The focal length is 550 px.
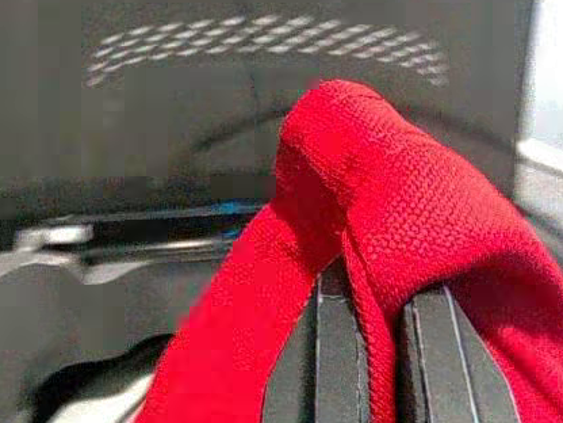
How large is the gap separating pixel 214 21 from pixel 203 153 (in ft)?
0.32

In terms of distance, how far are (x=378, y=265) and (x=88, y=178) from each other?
0.36m

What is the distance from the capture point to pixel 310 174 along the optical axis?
12.3 cm

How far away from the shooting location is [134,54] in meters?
0.38

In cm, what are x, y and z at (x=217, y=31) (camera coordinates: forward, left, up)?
(38.8, 4.5, 12.7)

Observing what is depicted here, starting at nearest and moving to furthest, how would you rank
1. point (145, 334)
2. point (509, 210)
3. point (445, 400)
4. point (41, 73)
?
point (445, 400) < point (509, 210) < point (41, 73) < point (145, 334)

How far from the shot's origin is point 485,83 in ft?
1.45

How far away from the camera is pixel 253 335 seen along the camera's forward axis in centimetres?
12.6

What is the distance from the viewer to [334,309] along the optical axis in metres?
0.08

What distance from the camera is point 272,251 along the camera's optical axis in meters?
0.14

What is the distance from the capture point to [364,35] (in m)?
0.41

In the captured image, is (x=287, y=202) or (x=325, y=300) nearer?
(x=325, y=300)

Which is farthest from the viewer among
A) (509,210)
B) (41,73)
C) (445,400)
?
(41,73)

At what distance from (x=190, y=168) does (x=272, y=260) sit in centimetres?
30.0

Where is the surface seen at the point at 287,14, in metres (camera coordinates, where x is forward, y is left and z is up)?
(0.392, -0.004, 0.142)

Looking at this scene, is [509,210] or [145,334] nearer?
[509,210]

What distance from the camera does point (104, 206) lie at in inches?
16.55

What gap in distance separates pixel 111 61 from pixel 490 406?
1.201 ft

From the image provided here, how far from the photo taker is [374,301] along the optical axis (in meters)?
0.08

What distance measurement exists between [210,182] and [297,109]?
0.30 metres

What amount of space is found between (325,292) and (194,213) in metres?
0.35

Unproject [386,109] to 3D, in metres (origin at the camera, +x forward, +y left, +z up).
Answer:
(0.115, -0.022, 0.021)

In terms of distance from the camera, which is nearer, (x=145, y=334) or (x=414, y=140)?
(x=414, y=140)
